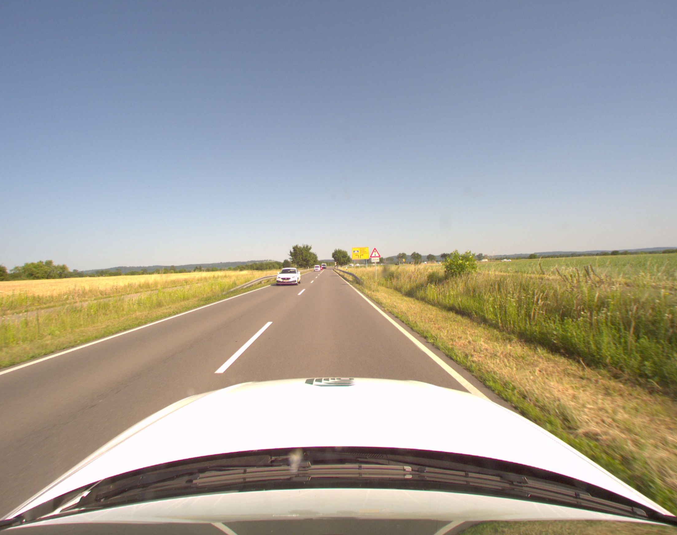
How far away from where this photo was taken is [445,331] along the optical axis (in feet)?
21.9

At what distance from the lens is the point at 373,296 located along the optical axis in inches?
555

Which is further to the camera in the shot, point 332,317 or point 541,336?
point 332,317

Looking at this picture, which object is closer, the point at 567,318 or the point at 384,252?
the point at 567,318

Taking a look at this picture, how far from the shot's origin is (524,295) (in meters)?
7.75

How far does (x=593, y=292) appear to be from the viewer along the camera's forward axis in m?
6.40

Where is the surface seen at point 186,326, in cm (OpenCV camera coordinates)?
(-409, 157, 785)

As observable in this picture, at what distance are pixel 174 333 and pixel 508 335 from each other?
770 cm

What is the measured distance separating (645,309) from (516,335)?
208cm

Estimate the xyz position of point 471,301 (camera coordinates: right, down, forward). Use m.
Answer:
(4.10, 1.04, 9.53)

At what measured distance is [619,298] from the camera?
19.8 ft

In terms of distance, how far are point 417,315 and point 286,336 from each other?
163 inches

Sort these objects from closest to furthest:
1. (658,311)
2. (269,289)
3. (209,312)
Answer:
(658,311)
(209,312)
(269,289)

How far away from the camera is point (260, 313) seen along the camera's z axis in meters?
10.0

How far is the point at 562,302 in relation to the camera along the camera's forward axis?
22.9 ft

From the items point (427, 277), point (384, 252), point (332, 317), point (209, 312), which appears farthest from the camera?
point (384, 252)

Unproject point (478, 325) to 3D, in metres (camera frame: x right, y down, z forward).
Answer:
(3.58, 1.47, 7.87)

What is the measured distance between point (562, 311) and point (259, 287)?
759 inches

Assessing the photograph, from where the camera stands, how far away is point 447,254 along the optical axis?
1375 cm

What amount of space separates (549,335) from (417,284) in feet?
33.6

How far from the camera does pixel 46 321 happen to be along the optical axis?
7595 mm

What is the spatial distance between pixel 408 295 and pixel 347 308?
18.7 ft
